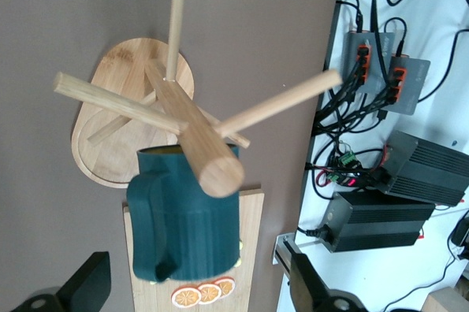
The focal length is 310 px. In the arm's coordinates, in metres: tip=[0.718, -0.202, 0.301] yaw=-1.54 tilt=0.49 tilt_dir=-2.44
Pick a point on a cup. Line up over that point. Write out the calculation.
Cup: at (189, 215)
Where the gripper would land: (179, 213)
Error right in the picture ≈ 0.007 m
Error up in the picture ≈ -0.001 m
Picture right, in the arm's axes = (cos(yaw), sin(yaw)) = (cos(-1.54), sin(-1.54)) = (0.031, -1.000)
Picture up, in the arm's axes = (-sin(yaw), cos(yaw)) = (1.000, 0.031)
Move = error right × picture right + error up × picture up = 0.007 × (0.031, -1.000) + (-0.001) × (1.000, 0.031) = (-0.001, -0.007) m
New position = tip + move = (0.718, -0.202) + (-0.001, -0.007) = (0.717, -0.209) m
Length of the move = √((-0.001)² + (-0.007)²) = 0.007 m
Lined up before moving (within 0.02 m)? 0.007 < 0.02, so yes
